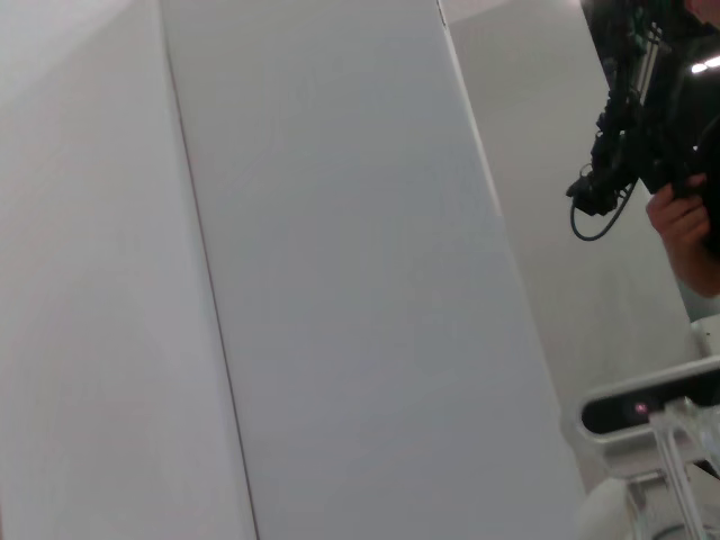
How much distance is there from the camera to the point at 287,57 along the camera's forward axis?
0.975 meters

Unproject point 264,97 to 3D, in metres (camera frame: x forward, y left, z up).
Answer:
(0.975, 0.124, 0.250)

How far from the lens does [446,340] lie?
2.740 feet

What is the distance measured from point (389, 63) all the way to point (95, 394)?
563mm

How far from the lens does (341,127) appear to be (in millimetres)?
929

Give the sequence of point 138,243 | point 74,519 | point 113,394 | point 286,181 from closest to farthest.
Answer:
point 74,519
point 113,394
point 138,243
point 286,181

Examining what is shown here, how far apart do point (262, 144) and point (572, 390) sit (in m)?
1.069

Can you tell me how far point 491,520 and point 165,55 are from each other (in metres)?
0.789

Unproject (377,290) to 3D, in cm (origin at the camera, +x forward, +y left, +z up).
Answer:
(87.2, -3.2, -2.3)

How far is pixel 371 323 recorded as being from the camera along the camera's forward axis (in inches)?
34.10

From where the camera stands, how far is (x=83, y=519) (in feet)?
1.954

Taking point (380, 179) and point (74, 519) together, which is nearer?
point (74, 519)

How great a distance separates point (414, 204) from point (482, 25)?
4.065 ft

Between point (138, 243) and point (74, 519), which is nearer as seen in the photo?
point (74, 519)

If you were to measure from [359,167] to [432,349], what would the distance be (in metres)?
0.261

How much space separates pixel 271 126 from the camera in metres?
0.963

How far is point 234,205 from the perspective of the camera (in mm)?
957

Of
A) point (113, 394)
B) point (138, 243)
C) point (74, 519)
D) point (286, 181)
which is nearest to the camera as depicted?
point (74, 519)

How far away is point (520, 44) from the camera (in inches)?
74.12

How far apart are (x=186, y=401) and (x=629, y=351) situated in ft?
3.963

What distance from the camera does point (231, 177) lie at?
0.968 m

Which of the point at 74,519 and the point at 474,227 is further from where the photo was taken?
the point at 474,227

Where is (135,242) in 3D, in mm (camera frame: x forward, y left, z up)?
(802, 252, 36)
